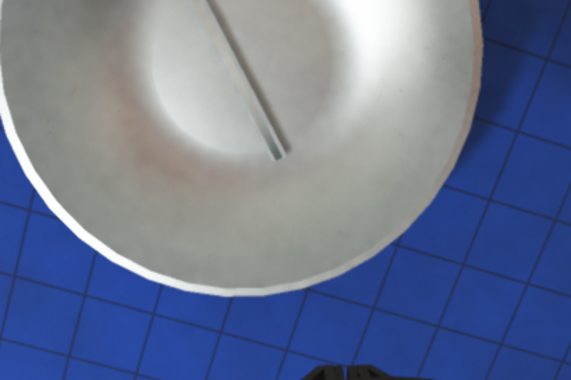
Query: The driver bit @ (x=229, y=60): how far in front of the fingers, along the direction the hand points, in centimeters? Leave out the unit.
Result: 10.9
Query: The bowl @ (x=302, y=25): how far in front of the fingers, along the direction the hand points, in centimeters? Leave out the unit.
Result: 11.5
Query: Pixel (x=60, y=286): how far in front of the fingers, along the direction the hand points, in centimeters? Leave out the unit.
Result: 11.7
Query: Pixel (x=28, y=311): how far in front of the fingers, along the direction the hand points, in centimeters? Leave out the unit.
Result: 11.6
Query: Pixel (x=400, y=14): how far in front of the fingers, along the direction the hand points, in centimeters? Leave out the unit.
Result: 10.5
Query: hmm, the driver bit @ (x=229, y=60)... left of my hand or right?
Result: left
